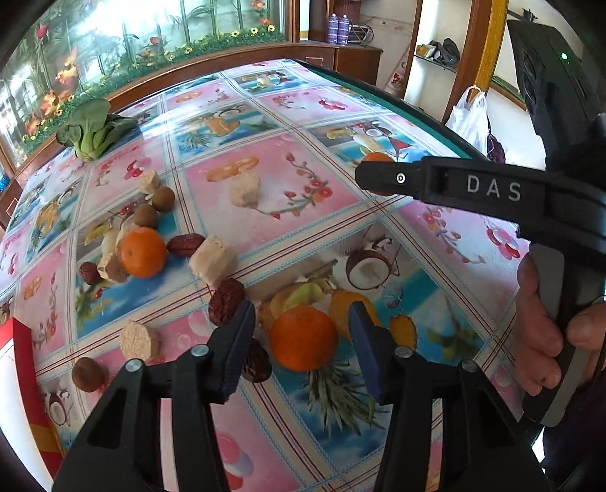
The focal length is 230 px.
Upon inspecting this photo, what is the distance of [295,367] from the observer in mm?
101

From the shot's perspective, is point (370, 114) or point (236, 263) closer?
point (236, 263)

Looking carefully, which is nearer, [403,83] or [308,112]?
[308,112]

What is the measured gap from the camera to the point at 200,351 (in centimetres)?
7.2

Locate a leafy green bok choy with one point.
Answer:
(92,128)

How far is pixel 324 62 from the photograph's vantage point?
3.415 feet

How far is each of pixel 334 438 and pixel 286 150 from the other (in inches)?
9.63

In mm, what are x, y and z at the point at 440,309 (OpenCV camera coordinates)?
(94, 41, 133)

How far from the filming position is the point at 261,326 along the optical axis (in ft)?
0.42

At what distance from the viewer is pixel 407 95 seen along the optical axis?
0.99 meters

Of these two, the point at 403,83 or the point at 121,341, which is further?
the point at 403,83

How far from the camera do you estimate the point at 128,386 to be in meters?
0.05

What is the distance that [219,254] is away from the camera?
5.09 inches

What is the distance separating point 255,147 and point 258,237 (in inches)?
4.74

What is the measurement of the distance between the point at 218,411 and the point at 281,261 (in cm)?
10.3

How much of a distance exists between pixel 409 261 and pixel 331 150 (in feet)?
0.46

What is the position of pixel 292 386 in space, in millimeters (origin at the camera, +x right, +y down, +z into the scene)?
(-4, 74, 110)

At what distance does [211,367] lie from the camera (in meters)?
0.07

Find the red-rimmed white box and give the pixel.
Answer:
[16,382]
